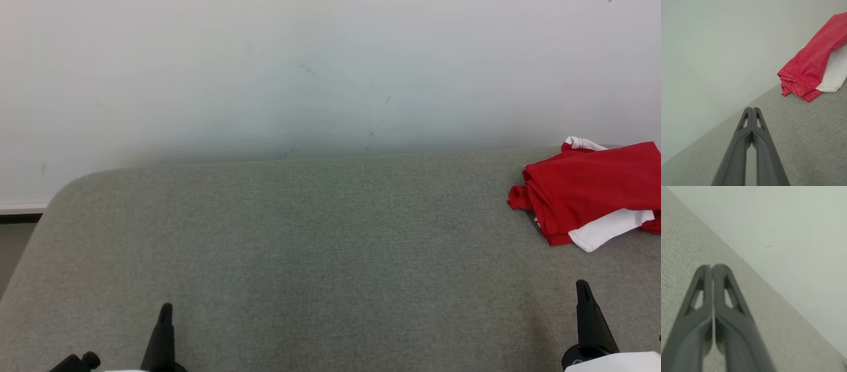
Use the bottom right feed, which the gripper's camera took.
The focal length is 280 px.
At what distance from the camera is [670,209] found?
1.079ft

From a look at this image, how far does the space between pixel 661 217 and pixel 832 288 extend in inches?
24.15

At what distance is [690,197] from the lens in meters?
0.59

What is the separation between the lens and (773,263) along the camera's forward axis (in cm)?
74.9

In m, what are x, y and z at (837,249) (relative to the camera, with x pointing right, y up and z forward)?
(0.202, 0.077, 0.730)

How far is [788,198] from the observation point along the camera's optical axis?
62.7cm

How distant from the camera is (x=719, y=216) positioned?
63.8cm

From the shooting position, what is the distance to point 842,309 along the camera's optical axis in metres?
0.87

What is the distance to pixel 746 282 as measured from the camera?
39.3 cm

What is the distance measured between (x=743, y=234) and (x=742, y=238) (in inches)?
0.50

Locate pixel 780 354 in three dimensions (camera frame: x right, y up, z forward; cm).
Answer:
(2.9, -8.8, 35.7)

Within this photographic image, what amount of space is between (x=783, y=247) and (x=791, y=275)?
96mm

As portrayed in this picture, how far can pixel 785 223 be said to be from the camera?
670 mm

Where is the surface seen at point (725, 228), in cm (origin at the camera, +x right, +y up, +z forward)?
(-7.0, 12.2, 66.0)

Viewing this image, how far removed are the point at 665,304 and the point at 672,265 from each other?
49 mm

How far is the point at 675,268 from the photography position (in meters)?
0.27
